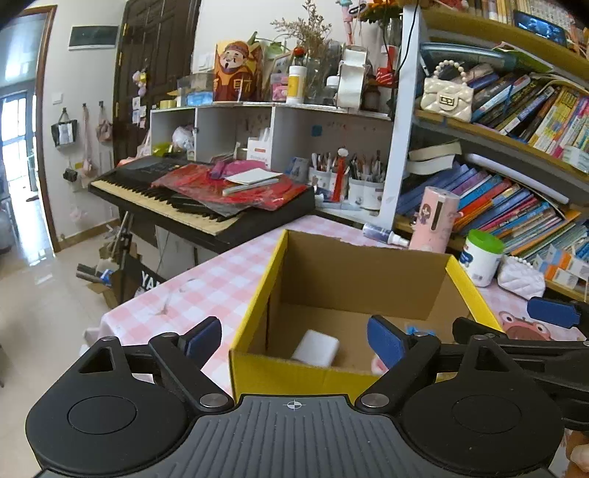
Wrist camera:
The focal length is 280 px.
A straight line from the box at [353, 279] to pixel [425, 231] would be 0.269 metres long.
From the camera's viewpoint, the farther of pixel [425, 231] and the smooth white block at [317, 348] is pixel [425, 231].
Ranking the box at [353, 279] and the worktop at [206, 283] by depth, the farther comes out as the worktop.
Along the camera's viewing axis, pixel [102, 230] is 2.101 metres out.
From the viewpoint of this photo, pixel [246, 229] is 0.594 metres away.
Pixel [130, 88] lies at roughly 1.570 metres from the camera.
